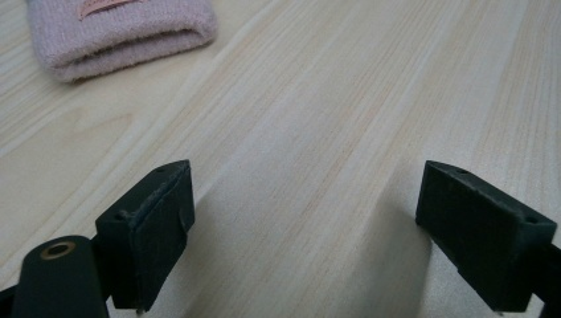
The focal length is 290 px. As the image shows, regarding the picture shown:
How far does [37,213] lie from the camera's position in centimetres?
10.4

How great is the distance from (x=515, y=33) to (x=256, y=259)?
173 mm

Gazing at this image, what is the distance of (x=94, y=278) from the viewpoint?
0.05 m

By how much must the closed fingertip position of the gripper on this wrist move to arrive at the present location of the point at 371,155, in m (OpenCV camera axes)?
(0.027, -0.009, 0.003)

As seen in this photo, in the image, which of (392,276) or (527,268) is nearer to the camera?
(527,268)

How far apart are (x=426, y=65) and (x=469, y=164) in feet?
0.18

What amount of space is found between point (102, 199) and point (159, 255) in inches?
2.11

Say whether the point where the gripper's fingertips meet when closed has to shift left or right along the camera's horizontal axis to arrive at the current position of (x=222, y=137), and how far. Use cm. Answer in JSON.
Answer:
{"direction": "left", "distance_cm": 3.4}

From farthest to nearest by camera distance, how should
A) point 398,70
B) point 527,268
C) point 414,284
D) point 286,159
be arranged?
point 398,70
point 286,159
point 414,284
point 527,268

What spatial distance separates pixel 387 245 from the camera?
10.0 centimetres

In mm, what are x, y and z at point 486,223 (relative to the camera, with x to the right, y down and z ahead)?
(48, 15, 67)

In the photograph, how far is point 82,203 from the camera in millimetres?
106

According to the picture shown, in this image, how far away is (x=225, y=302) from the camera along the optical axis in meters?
0.09

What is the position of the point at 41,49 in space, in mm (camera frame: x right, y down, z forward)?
(-100, -46, 119)

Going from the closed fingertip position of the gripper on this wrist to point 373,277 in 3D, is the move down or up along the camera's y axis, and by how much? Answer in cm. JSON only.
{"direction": "down", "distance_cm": 3.2}

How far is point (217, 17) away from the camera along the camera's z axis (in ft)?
0.51

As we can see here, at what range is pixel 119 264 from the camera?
6.1 cm

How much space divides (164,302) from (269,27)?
13.4 cm

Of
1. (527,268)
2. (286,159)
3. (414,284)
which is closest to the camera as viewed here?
(527,268)

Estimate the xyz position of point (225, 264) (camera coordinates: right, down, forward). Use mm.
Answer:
(-19, 35, 97)

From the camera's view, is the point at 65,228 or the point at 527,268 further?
the point at 65,228

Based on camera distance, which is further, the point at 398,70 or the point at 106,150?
the point at 398,70

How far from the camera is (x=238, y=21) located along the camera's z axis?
0.503 feet

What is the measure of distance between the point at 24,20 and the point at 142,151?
114mm

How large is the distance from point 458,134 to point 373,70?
4.7cm

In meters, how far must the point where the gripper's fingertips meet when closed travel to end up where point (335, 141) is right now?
0.02

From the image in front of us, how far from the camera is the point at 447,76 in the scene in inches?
5.35
